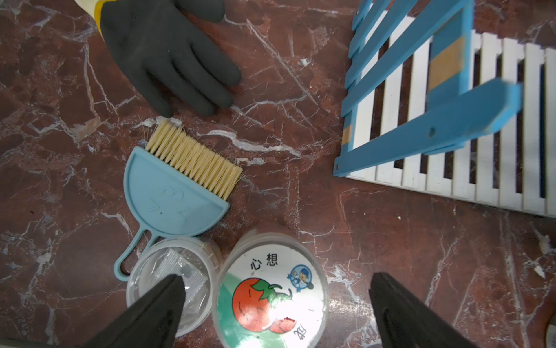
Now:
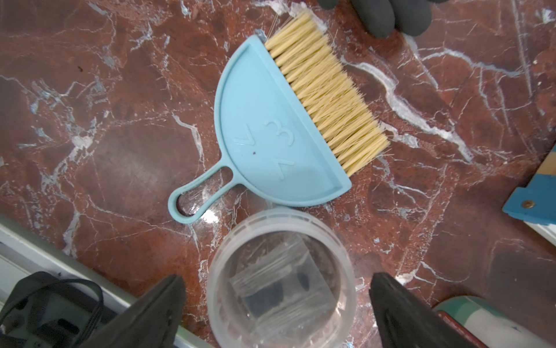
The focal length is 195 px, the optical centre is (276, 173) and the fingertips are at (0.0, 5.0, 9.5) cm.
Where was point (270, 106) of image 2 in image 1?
[161, 180]
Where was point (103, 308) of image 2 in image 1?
out of view
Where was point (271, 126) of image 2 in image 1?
[166, 191]
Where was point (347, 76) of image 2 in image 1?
[200, 143]
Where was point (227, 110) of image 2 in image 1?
[135, 194]
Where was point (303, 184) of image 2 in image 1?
[199, 218]
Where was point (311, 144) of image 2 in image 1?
[194, 191]
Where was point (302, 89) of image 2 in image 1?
[176, 162]
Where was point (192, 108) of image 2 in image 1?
[113, 203]
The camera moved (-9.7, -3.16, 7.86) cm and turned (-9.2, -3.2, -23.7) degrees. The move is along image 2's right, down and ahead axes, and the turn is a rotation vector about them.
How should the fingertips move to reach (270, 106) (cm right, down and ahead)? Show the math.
Match in image 1: (161, 180)
Lens distortion: small
Without the rotation = (161, 180) rotated by (9.2, 3.2, 23.7) degrees = (185, 105)
Disparity in x = 185 - 270 = -85 px
Pixels from centre = 185 - 276 = -91 px
Depth = (focal length * move right - pixels from centre * move ahead) / disparity = (195 * (-9.7) - (-91) * 7.86) / (-85) = (-1891.5 - (-715.26)) / (-85) = -1176.24 / (-85) = 13.8 cm
Right of the camera ~ -0.4 cm
Down from the camera ~ -4.4 cm
From the fingertips = (right, down, depth) - fingertips = (-0.4, -4.4, 13.8) - (0.0, 5.0, 9.5) = (-0.4, -9.4, 4.3) cm
If I closed now, would that point be between the fingertips? no
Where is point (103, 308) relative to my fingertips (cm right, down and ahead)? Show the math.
Match in image 1: out of view, so can't triangulate
Depth by eye ~ 14.0 cm
Right of the camera ~ -12.5 cm
Down from the camera ~ 9.1 cm
From the fingertips = (right, down, depth) - fingertips = (-12.5, 9.1, 14.0) - (0.0, 5.0, 9.5) = (-12.5, 4.1, 4.5) cm
If I closed now, would that point be between the fingertips? no
